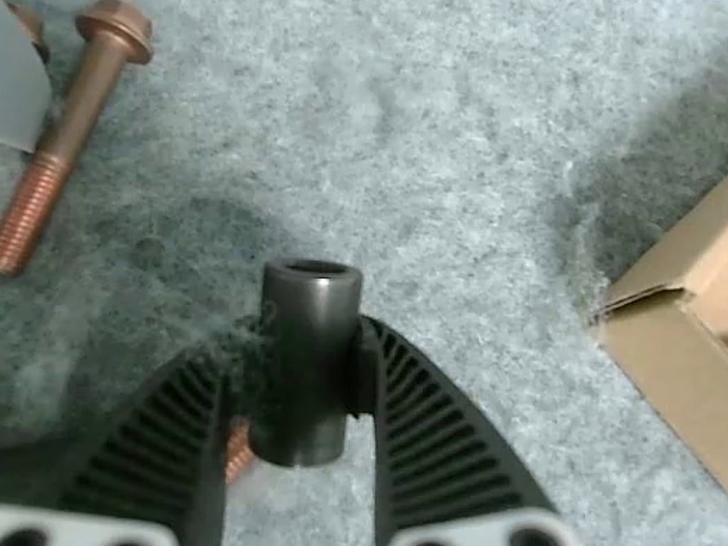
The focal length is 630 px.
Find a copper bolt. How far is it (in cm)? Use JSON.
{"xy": [115, 27], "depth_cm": 15.6}
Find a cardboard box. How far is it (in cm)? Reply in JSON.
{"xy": [690, 305], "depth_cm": 13.6}
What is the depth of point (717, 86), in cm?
20.7
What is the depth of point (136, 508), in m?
0.079
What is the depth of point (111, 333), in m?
0.145
